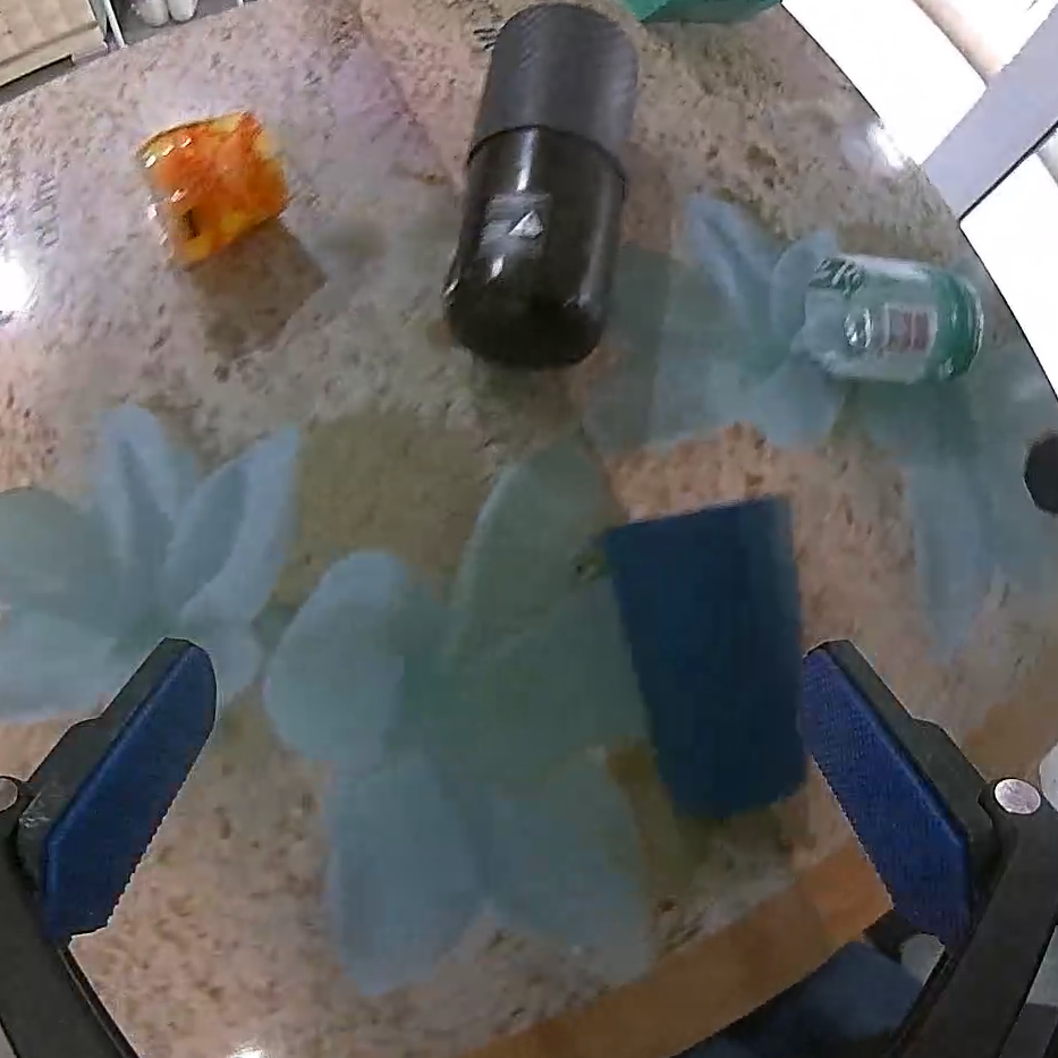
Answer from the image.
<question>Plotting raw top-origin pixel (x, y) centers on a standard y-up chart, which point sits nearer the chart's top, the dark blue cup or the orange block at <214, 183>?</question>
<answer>the dark blue cup</answer>
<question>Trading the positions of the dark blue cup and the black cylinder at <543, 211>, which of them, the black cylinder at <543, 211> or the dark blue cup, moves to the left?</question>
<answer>the dark blue cup</answer>
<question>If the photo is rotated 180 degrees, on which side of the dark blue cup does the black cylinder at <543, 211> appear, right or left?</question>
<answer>right</answer>
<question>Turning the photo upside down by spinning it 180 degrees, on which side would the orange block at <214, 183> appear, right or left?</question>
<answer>right</answer>
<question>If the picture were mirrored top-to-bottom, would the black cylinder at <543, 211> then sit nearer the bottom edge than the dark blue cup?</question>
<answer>yes</answer>
